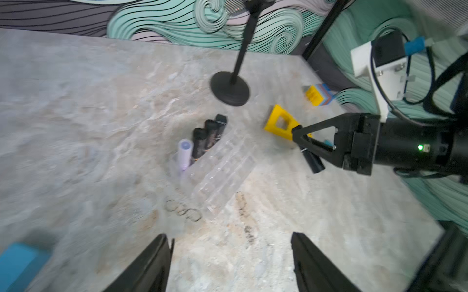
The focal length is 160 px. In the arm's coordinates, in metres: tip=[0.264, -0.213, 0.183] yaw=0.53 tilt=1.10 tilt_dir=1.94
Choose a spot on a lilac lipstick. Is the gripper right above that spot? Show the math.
Lilac lipstick: at (184, 151)
Where the gripper would land: (192, 258)
Error right in the picture ≈ -0.036 m
Error up in the picture ≈ 0.097 m
Picture right, in the arm's axes = (cos(yaw), sin(yaw)) = (cos(0.53), sin(0.53)) = (0.863, 0.506)
Picture up, in the arm's axes = (-sin(yaw), cos(yaw)) = (-0.506, 0.863)
Move = error right × picture right + error up × picture up = -0.036 × (0.863, 0.506) + 0.097 × (-0.506, 0.863) = (-0.080, 0.065) m
Target = tip + move = (0.264, -0.213) + (-0.080, 0.065) = (0.184, -0.148) m
Distance to move = √((-0.080)² + 0.065²) = 0.103 m
Lined up (within 0.02 m)? 0.103 ≥ 0.02, so no
